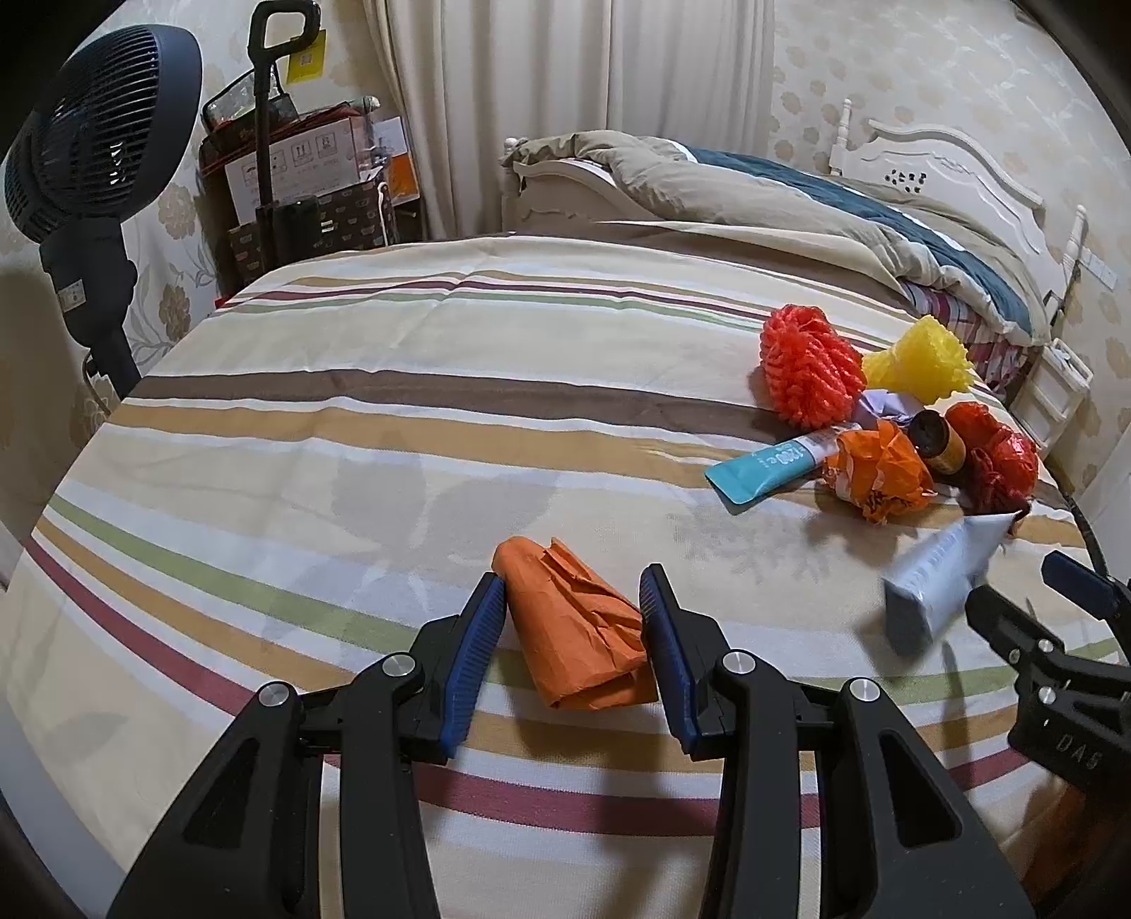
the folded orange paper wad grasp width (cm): 3.0
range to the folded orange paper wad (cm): 10.1
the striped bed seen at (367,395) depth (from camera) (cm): 20.8
